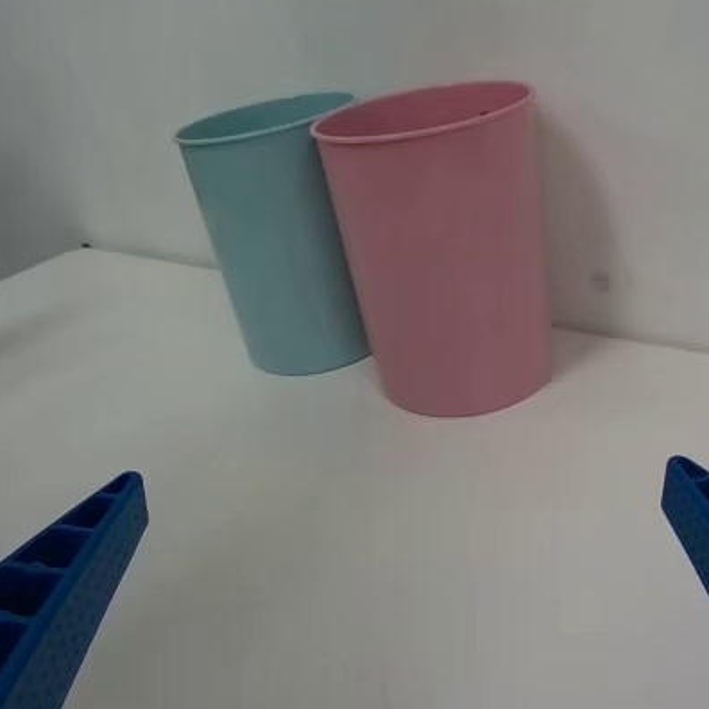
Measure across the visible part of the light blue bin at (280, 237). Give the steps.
Physical span ~ 26.7 cm
Opposite edges: (264, 103), (279, 375)
Span in the image = sqrt((279 - 264)**2 + (375 - 103)**2) = 272 px
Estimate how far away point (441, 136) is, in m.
0.438
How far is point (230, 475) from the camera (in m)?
0.518
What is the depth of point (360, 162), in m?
0.464
